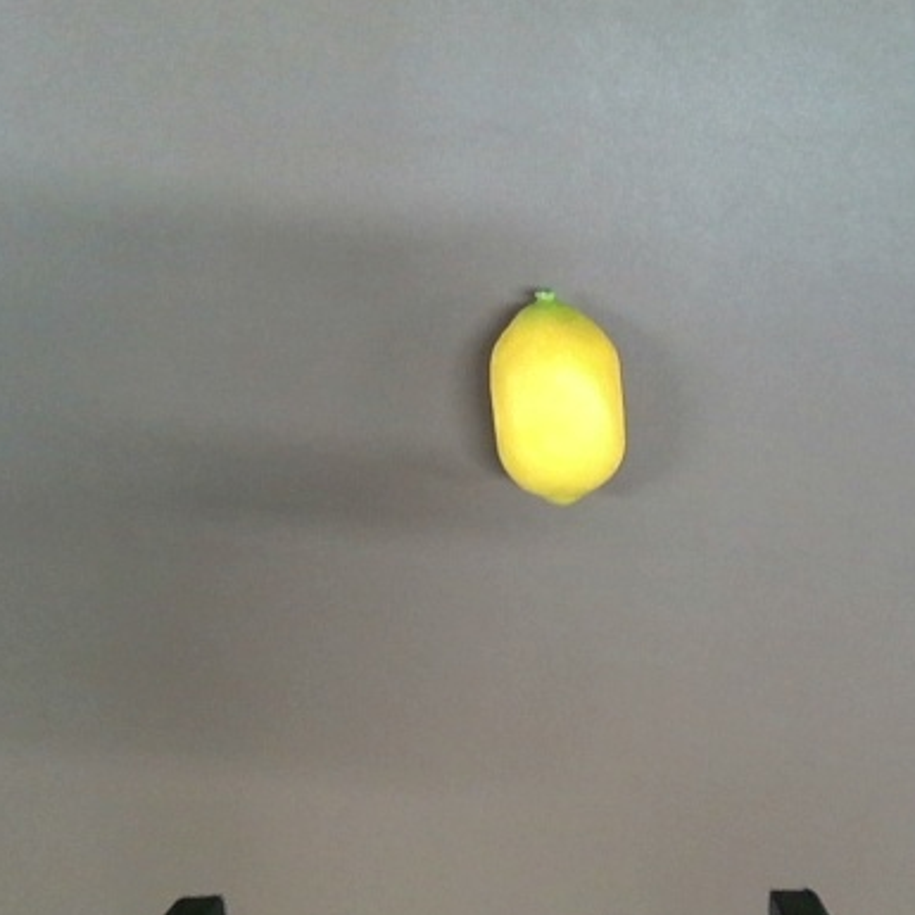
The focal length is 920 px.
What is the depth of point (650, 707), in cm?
50.1
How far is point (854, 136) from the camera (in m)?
0.39
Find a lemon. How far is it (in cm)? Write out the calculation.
Location: (559, 400)
Edge pixels: (547, 290), (566, 503)
Apparent span = √((566 − 547)² + (503 − 290)²) = 214 px
Real span ≈ 9.2 cm
Depth = focal length × real span / apparent span = 920 × 9.2 / 214 = 39.6 cm
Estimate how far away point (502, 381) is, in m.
0.39
